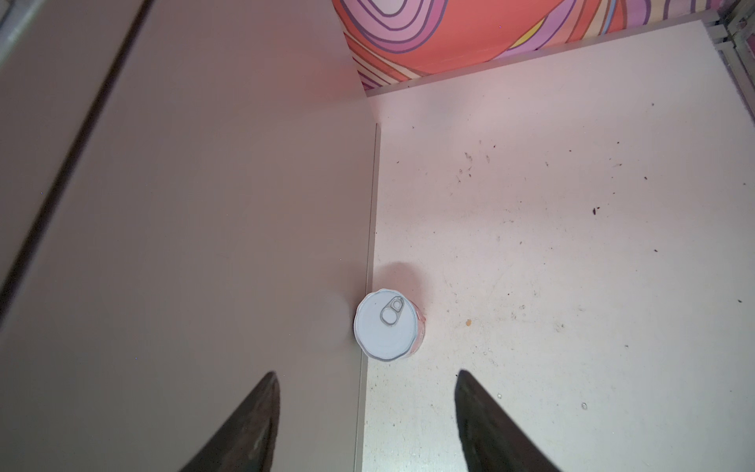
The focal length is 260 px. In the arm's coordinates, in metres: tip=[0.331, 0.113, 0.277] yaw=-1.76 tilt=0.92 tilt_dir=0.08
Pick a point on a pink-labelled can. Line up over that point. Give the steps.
Pink-labelled can: at (389, 320)
Spot straight below the gripper: (430, 364)
Gap right in the image ≈ -0.035 m
Gap up in the image ≈ 0.045 m
Image right, in the arm's axes = (cos(yaw), sin(yaw)) = (cos(-1.76), sin(-1.76)) = (-0.188, -0.982)
Image up, in the arm's axes = (-sin(yaw), cos(yaw)) = (0.982, -0.188)
Move = gap right × image right + gap up × image up = -0.035 × (-0.188, -0.982) + 0.045 × (0.982, -0.188) = (0.051, 0.026) m
Target = tip + move = (0.331, 0.113) + (0.051, 0.026) = (0.382, 0.139) m
Length of the move = √(0.051² + 0.026²) = 0.057 m
Already lined up (within 0.02 m)? 0.057 ≥ 0.02, so no
